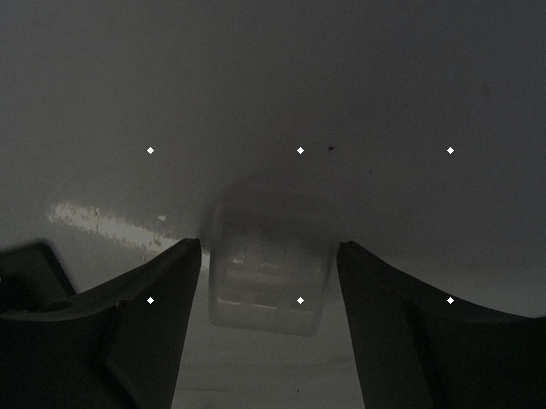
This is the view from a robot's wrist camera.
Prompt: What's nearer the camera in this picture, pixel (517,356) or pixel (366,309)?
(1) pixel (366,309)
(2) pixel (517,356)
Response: 2

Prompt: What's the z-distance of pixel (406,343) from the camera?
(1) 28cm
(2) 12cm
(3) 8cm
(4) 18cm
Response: 3

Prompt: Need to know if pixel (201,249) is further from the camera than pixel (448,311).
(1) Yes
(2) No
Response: 1

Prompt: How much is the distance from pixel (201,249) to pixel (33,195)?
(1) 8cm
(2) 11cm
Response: 1

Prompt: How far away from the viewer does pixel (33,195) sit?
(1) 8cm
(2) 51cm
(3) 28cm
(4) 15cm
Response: 4

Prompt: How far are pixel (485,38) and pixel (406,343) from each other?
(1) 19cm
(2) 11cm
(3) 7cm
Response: 2

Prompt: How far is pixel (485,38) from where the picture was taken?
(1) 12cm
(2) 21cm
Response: 1

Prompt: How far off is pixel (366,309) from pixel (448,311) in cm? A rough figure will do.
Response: 4cm.

